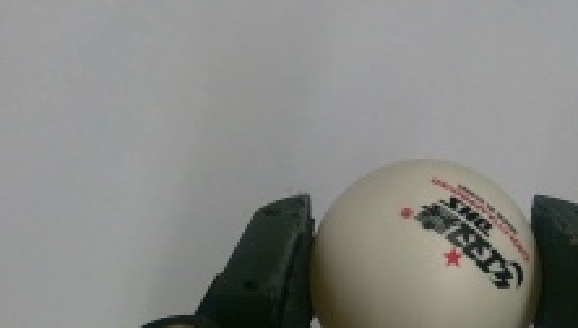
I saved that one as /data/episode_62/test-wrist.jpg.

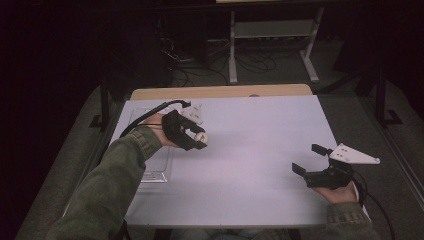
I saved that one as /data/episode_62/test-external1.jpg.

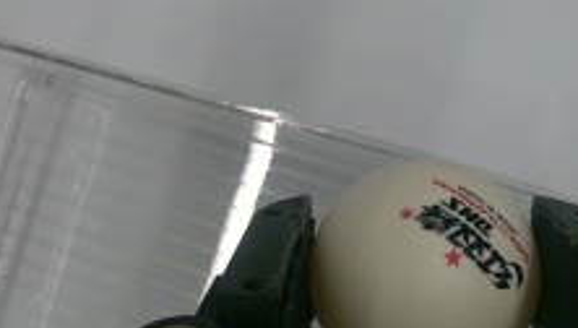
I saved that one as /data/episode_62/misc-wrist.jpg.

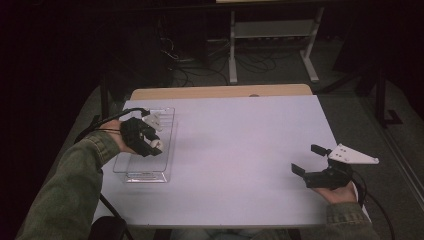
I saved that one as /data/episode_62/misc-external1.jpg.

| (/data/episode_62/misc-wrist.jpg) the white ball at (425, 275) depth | 7 centimeters. |
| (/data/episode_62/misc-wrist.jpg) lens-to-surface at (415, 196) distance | 7 centimeters. |
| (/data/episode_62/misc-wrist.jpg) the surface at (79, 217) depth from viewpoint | 27 centimeters. |
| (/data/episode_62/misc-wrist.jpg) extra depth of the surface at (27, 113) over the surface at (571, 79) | 7 centimeters. |
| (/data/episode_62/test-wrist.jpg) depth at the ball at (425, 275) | 7 centimeters. |
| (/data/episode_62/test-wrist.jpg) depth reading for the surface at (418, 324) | 7 centimeters. |
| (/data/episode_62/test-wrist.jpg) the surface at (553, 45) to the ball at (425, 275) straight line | 24 centimeters. |
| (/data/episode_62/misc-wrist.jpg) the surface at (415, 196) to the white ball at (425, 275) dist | 1 centimeter. |
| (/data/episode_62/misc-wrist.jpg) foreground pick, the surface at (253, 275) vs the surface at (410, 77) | The surface at (253, 275). |
